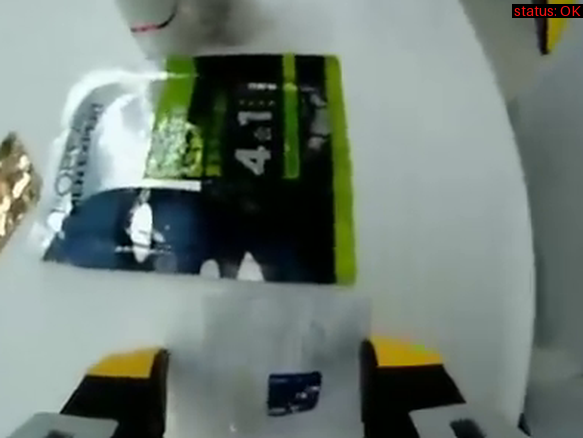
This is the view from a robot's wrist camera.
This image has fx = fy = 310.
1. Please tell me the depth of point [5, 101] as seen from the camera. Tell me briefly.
Depth: 14.3 centimeters.
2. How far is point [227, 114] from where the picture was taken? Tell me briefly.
Point [227, 114] sits about 14.5 centimeters away.
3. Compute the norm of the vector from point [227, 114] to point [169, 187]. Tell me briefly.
Estimated: 4.5 centimeters.
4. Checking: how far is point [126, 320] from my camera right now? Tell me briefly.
12.1 centimeters from the camera.
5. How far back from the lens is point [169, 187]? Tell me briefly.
That's 13.4 centimeters.
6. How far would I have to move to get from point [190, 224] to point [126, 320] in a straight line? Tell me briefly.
That's roughly 5.3 centimeters.
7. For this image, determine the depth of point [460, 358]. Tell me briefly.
Close to 12.9 centimeters.
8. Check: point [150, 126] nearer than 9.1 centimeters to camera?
Nope.
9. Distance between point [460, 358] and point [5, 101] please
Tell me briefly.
It's about 32.6 centimeters.
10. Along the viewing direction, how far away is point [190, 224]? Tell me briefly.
Depth: 13.1 centimeters.
